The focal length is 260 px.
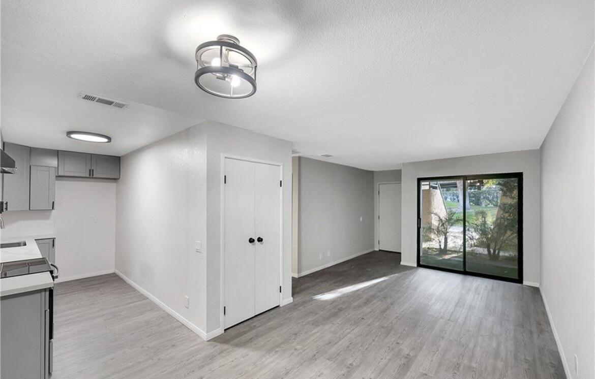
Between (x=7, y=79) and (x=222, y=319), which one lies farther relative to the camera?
(x=222, y=319)

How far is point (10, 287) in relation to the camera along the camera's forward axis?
1.84m

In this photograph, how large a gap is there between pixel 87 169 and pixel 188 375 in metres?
4.33

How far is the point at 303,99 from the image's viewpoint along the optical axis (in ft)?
7.39

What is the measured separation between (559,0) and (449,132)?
232 centimetres

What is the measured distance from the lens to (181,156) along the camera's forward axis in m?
3.23

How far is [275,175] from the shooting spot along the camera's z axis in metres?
3.63

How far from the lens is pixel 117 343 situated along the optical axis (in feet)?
9.03

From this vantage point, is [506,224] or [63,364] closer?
[63,364]

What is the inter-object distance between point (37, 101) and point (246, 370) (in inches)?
119

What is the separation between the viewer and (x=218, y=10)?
1192 millimetres

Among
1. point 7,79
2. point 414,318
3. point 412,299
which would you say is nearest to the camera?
point 7,79

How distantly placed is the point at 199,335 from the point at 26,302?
1.54m

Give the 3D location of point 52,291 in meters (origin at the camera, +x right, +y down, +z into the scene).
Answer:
(-2.09, 0.87, 2.21)

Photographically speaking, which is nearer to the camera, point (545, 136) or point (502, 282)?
point (545, 136)

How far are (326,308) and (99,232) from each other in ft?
15.5

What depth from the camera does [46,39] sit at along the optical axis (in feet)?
4.62

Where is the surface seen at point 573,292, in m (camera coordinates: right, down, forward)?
(2.16, 0.81, 2.04)

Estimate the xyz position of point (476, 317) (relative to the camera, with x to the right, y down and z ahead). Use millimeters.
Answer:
(2302, 1649, 3340)

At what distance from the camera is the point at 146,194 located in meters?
4.08

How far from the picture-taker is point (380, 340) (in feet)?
9.26

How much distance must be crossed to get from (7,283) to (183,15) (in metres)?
2.33

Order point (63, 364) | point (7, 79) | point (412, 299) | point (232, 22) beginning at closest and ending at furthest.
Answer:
point (232, 22)
point (7, 79)
point (63, 364)
point (412, 299)
